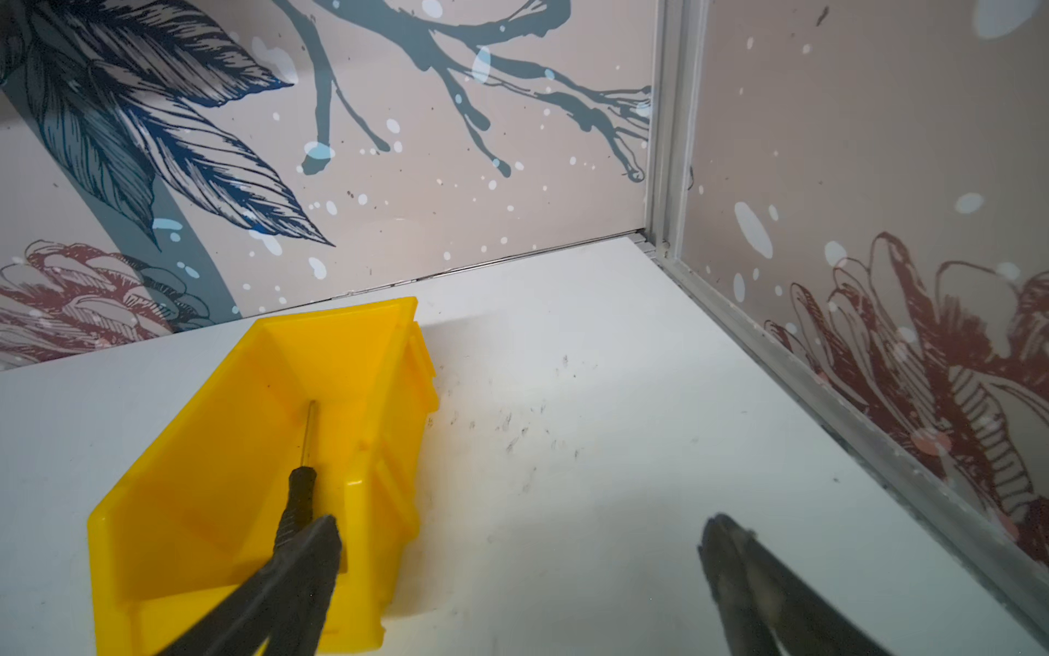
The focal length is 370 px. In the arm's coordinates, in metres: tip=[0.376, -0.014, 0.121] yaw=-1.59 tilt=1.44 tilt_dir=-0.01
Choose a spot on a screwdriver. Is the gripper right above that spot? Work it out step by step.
Screwdriver: pixel (300, 502)
Spot straight below the gripper: below the image
Offset right in the image ≈ -0.143 m
Offset up in the image ≈ 0.079 m
Image right, in the arm's axes = (cos(yaw), sin(yaw)) = (cos(-1.59), sin(-1.59)) = (-0.019, -1.000)
Image up, in the arm's axes = (-sin(yaw), cos(yaw)) = (1.000, -0.019)
Move = offset right × image right + offset up × image up = -0.143 × (-0.019, -1.000) + 0.079 × (1.000, -0.019) = (0.082, 0.141) m
Target = tip + move = (0.376, -0.014) + (0.082, 0.141) = (0.458, 0.127) m
Length of the move = √(0.082² + 0.141²) = 0.163 m
Lined up (within 0.02 m)? 0.163 ≥ 0.02, so no
